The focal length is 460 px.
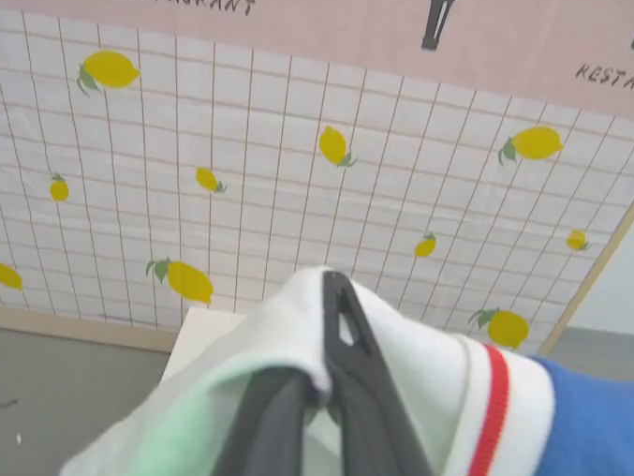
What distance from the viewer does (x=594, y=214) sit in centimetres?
72.0

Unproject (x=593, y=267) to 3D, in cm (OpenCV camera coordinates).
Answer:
(46.6, 4.9, 77.5)

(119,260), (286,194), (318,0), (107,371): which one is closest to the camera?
(318,0)

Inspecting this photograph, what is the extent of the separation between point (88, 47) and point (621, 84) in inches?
27.65

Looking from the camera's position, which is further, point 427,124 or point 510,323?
point 510,323

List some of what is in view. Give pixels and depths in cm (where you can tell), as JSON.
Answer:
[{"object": "white sleeve", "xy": [148, 468]}, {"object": "wall panel", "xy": [270, 169], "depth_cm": 68.2}]

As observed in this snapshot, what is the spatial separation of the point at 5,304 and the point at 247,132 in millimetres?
613

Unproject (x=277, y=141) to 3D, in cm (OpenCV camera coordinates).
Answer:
(-5.7, -14.0, 65.9)

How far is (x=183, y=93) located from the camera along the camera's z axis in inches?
24.43

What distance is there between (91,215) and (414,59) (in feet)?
1.79

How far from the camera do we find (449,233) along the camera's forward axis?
0.74m

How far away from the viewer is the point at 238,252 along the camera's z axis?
30.31 inches

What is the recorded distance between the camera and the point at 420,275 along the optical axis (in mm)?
790

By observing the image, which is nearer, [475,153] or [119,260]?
[475,153]

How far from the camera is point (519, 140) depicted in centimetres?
65.5

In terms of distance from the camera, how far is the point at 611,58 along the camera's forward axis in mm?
594

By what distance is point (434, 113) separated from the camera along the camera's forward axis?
636mm

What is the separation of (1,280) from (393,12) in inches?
31.72
